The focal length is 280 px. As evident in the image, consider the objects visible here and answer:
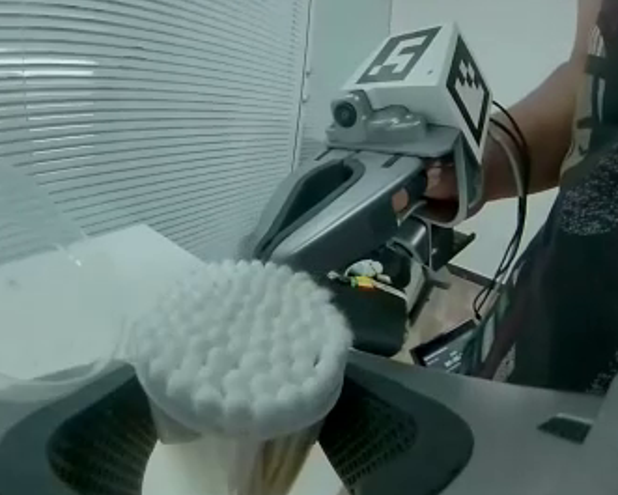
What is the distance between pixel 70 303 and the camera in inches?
12.47

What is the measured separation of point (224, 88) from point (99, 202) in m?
0.457

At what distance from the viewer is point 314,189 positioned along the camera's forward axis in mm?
194

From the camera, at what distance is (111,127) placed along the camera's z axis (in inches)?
17.57

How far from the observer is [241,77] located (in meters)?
0.712

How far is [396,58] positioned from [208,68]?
0.626m

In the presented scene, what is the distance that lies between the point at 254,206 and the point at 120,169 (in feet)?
1.752

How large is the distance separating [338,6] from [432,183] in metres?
1.298

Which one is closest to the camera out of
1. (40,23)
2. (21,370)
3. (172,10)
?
(21,370)

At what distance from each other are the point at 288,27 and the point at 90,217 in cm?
86.4

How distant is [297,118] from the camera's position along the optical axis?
1.027 metres

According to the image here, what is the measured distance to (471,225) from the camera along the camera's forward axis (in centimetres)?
201.8

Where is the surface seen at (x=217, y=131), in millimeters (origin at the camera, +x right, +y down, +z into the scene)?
(-244, -324, 711)

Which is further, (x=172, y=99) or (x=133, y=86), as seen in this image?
(x=172, y=99)

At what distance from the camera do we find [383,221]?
14.8 cm

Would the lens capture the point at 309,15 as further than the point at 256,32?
Yes

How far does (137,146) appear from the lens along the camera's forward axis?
0.516 m

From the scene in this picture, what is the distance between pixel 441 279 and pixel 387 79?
2.447ft

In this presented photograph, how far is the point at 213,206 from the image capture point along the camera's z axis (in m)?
0.804

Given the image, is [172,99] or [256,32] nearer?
[172,99]

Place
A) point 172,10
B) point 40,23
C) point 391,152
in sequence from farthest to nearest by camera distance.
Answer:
point 172,10, point 40,23, point 391,152

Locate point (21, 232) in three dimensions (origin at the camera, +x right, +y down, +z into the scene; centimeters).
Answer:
(-52.9, -1.6, 35.2)

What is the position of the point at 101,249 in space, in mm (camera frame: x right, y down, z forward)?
(-403, 11, 456)
